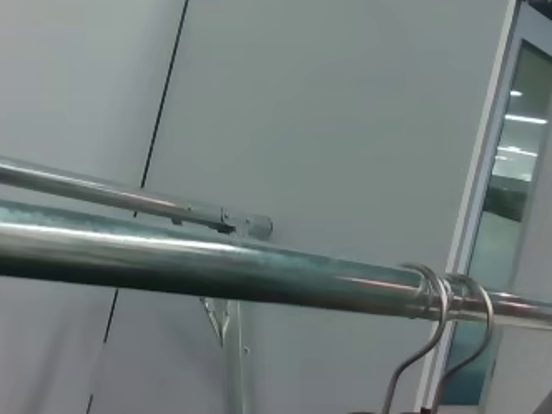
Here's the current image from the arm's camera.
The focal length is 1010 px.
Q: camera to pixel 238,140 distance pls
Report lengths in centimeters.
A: 128.7
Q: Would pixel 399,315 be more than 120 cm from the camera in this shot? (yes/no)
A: no
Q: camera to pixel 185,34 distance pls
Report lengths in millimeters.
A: 1339
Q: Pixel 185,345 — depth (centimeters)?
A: 128.8
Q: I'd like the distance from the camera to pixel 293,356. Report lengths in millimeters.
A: 1211
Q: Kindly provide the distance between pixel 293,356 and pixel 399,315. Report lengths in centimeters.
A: 67.0
